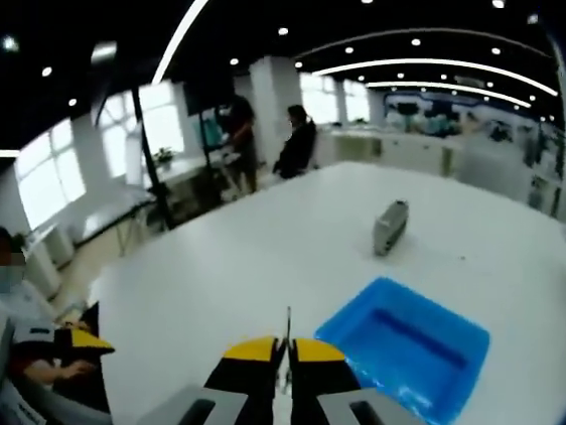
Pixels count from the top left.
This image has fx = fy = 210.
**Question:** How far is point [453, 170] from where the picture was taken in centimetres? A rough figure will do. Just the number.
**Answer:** 225

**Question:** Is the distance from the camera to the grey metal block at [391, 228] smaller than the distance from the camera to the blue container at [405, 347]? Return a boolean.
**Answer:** false

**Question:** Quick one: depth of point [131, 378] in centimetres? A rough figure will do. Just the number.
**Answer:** 17

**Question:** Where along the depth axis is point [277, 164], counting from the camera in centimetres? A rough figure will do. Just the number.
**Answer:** 196

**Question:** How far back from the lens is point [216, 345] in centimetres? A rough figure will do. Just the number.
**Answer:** 23

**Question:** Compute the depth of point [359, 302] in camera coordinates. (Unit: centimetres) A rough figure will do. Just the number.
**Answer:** 22

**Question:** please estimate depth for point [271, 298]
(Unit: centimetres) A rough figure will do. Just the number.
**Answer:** 31

